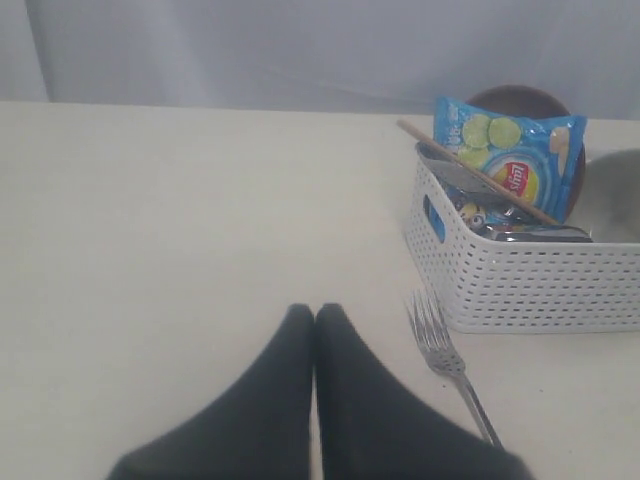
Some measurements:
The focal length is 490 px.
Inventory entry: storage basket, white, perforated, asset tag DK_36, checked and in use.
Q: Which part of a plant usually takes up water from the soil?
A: The roots
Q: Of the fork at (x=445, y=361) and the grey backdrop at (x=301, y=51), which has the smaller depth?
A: The fork
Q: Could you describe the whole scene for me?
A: A pale tabletop stands in front of a plain greyish wall, with much of its left side empty. On the right, a white perforated basket holds a blue snack packet, a wooden stick and some other items, and a metal fork lies on the table nearby. The dark tips of a gripper reach in from the bottom of the view.
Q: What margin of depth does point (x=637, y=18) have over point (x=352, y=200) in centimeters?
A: About 19.7 centimetres
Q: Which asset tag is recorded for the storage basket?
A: DK_36
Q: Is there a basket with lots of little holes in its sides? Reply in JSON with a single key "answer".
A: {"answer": "yes"}
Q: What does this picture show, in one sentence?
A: A dark gripper reaches over a pale table where a fork lies beside a white basket filled with assorted items, including a blue packet.
